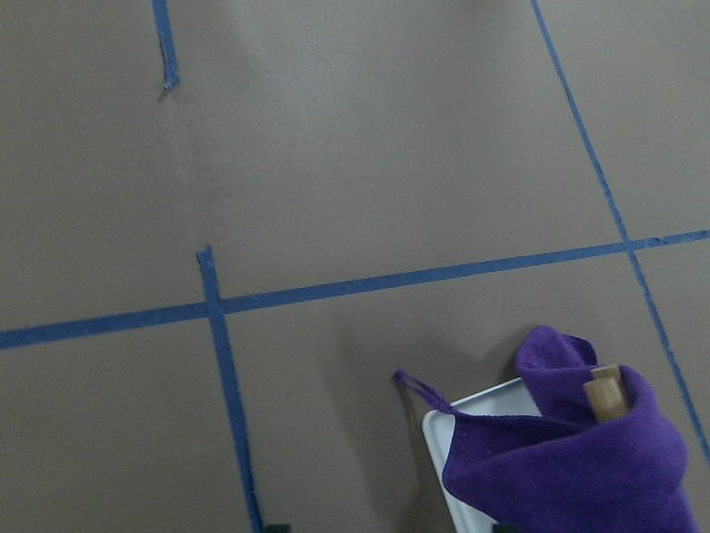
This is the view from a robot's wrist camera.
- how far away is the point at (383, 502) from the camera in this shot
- approx. 0.321 meters
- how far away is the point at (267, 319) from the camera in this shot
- approx. 0.334 meters
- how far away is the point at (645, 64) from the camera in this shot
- approx. 0.591 meters
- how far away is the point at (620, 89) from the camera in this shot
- approx. 0.556 meters
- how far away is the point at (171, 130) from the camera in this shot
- approx. 0.353 meters
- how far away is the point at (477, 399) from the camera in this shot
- approx. 0.368 meters
